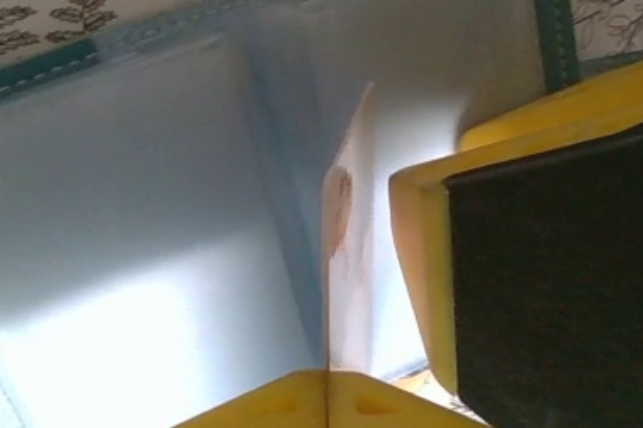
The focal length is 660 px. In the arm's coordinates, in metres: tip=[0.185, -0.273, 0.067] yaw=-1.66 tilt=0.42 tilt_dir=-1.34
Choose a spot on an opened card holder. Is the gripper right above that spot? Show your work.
Opened card holder: pixel (106, 245)
Where the gripper would land: (224, 249)
Error right in the image ≈ -0.024 m
Error up in the image ≈ 0.006 m
Image right, in the arm's axes = (cos(yaw), sin(yaw)) = (cos(-1.66), sin(-1.66)) = (-0.089, -0.996)
Image up, in the arm's axes = (-sin(yaw), cos(yaw)) = (0.996, -0.089)
Move = error right × image right + error up × image up = -0.024 × (-0.089, -0.996) + 0.006 × (0.996, -0.089) = (0.008, 0.023) m
Target = tip + move = (0.185, -0.273) + (0.008, 0.023) = (0.193, -0.250) m
Length of the move = √(0.008² + 0.023²) = 0.024 m
Lined up (within 0.02 m)? 0.024 ≥ 0.02, so no
